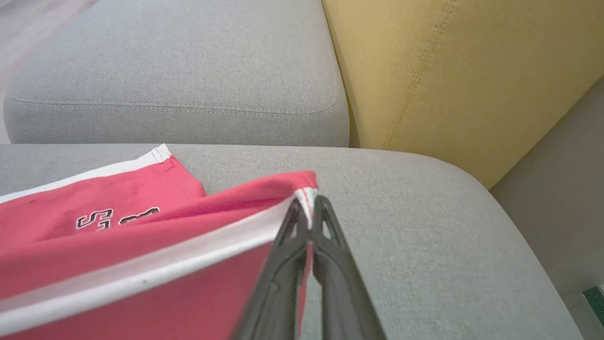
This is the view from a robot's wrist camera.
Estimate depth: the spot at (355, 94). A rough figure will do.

~21 inches

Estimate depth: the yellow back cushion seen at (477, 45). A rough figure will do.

~13 inches

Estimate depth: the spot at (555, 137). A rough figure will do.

~18 inches

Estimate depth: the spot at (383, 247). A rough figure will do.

~9 inches

